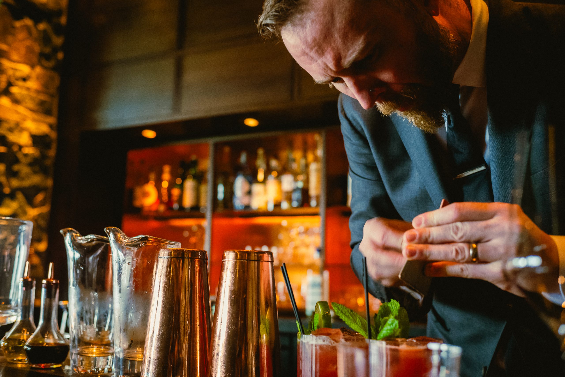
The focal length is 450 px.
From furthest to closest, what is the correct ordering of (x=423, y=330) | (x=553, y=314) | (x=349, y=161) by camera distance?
1. (x=423, y=330)
2. (x=349, y=161)
3. (x=553, y=314)

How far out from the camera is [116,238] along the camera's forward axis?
81cm

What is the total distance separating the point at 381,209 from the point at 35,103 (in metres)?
2.84

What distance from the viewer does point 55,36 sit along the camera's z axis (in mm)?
3357

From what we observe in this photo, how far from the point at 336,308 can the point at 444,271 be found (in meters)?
0.24

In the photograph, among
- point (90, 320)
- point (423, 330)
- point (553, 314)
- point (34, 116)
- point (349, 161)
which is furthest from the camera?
point (34, 116)

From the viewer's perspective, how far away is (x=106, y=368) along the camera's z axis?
87cm

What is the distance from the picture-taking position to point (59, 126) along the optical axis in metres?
3.37

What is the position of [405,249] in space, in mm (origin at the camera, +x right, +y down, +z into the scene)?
(208, 104, 765)

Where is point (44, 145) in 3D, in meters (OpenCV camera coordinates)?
(-1.72, -0.31, 3.26)

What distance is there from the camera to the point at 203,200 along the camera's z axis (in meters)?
3.19

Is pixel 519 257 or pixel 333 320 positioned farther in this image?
pixel 333 320

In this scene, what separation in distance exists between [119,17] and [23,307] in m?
2.76

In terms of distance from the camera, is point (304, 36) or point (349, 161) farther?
point (349, 161)

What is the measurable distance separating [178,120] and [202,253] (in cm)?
228

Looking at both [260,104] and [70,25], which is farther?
[70,25]

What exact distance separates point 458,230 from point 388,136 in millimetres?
652

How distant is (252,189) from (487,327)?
1.99 metres

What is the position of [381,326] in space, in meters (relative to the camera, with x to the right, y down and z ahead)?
(0.15, 0.21, 0.67)

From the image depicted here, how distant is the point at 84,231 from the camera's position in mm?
3227

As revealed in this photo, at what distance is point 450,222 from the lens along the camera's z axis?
2.50ft

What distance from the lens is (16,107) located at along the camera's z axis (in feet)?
10.2

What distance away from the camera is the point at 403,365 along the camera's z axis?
1.85ft
